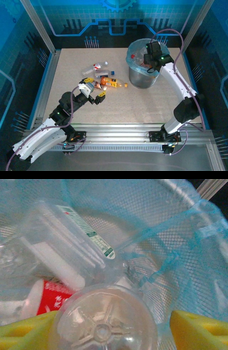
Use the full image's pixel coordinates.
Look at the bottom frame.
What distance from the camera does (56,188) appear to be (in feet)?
0.560

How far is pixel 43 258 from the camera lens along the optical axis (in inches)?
5.48

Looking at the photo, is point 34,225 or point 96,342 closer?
point 96,342

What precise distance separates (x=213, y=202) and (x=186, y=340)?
499 millimetres

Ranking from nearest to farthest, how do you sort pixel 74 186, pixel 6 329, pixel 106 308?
pixel 6 329, pixel 106 308, pixel 74 186

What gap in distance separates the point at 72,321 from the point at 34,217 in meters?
0.122

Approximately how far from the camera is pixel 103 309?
0.288ft

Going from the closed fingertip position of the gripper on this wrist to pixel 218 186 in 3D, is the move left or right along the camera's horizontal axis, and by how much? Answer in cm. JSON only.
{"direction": "right", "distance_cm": 30.0}

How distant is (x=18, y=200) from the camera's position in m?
0.165

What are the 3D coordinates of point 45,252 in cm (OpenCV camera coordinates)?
(-7.1, -1.4, 14.1)

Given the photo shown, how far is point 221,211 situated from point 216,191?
6.3 centimetres

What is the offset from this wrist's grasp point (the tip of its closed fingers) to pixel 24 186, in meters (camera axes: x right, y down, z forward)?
(-0.103, -0.124, 0.063)

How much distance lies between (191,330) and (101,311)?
0.050 meters

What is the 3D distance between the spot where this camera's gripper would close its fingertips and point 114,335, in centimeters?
1.3

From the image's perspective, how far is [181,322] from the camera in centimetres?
7.9

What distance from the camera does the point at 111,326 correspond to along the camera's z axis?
0.084 m

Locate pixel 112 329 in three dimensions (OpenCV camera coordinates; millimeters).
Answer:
(-1, 38, 83)

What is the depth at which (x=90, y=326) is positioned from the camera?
0.082 metres

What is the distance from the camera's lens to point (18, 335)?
0.071 meters

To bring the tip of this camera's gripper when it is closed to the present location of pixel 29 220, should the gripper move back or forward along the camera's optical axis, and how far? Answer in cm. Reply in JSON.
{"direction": "forward", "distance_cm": 5.5}

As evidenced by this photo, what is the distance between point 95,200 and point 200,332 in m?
0.183

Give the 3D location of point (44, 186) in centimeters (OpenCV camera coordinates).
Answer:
(-8.3, -9.4, 16.4)

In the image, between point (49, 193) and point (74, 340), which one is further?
point (49, 193)

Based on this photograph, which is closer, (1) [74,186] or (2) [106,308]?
(2) [106,308]

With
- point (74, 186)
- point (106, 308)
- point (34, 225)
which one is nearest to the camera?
point (106, 308)

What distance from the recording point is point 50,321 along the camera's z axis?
0.078 meters

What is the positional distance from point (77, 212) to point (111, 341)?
180 millimetres
